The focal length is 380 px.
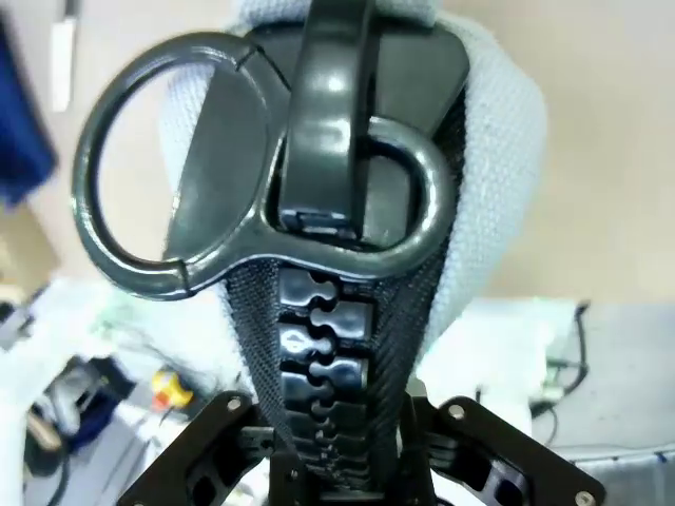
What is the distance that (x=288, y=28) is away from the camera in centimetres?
6.1

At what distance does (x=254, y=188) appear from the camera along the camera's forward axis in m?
0.058

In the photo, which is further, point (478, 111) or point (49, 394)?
point (49, 394)

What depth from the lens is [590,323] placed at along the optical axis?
1.249 metres

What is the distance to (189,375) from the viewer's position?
0.834 metres

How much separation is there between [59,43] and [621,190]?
0.444 meters

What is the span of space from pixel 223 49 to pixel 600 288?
29.6cm

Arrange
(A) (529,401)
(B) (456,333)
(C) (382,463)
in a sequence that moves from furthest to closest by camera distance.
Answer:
(B) (456,333)
(A) (529,401)
(C) (382,463)

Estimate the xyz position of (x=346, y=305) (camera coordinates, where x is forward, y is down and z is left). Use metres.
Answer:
(0.060, 0.007, -0.001)

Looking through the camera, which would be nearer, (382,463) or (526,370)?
(382,463)

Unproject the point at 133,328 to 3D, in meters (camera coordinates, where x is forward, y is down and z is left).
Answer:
(0.765, 0.148, 0.453)

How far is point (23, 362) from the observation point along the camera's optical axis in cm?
54.8

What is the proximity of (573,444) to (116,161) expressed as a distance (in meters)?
2.469

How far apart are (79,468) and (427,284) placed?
169.58 inches

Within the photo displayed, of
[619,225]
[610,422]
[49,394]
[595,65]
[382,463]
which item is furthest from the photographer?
[49,394]

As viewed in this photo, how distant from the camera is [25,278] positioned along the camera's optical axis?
39.4cm

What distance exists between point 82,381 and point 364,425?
2958mm

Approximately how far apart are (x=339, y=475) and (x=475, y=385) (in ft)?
1.092

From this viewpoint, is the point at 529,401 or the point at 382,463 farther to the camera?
the point at 529,401

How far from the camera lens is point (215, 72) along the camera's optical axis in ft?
0.199

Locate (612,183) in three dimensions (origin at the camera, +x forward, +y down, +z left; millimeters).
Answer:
(196, -49, -174)

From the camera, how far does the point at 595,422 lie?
1617 millimetres

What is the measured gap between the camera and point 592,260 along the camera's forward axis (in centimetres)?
23.4
